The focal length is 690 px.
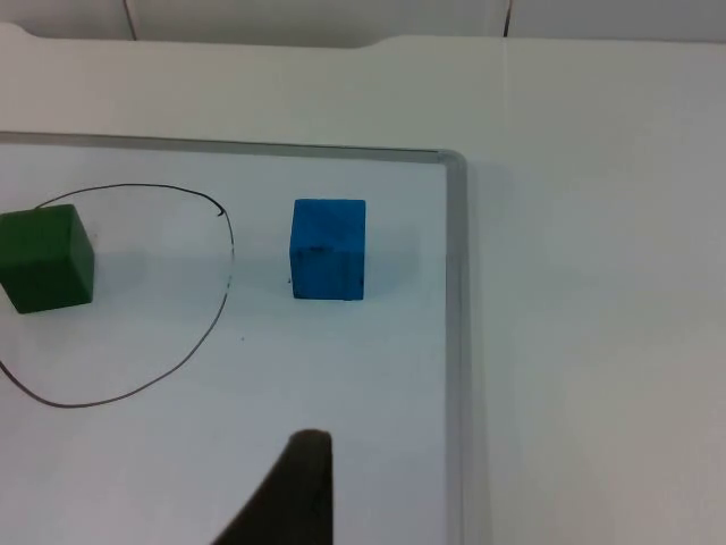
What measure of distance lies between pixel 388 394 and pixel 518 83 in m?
0.37

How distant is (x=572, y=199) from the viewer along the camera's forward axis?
1.787ft

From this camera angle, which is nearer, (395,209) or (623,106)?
(395,209)

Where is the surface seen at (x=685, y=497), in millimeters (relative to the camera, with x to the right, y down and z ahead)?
(177, 113, 382)

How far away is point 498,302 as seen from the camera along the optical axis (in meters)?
0.47

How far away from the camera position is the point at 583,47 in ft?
2.29

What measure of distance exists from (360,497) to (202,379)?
0.13m

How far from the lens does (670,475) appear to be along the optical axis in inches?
15.38

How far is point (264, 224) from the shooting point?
526 millimetres

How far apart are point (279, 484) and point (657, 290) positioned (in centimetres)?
44.3

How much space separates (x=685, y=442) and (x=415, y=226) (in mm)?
233

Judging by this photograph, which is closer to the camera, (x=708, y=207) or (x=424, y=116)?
(x=708, y=207)

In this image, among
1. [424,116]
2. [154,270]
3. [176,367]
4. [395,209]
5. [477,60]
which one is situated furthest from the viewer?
[477,60]

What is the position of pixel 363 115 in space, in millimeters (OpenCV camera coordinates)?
(2, -159, 623)

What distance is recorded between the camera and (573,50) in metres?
0.69

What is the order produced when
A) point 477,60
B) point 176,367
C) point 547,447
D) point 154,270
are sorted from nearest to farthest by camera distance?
point 547,447, point 176,367, point 154,270, point 477,60

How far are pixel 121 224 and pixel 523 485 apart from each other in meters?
0.34

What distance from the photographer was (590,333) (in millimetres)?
458

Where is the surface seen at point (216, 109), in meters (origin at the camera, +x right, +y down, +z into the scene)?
(-0.132, -0.166, 0.631)

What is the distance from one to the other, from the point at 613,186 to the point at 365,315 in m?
0.24

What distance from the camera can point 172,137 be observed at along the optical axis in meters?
0.60

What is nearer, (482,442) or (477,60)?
(482,442)

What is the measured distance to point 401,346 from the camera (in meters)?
0.45
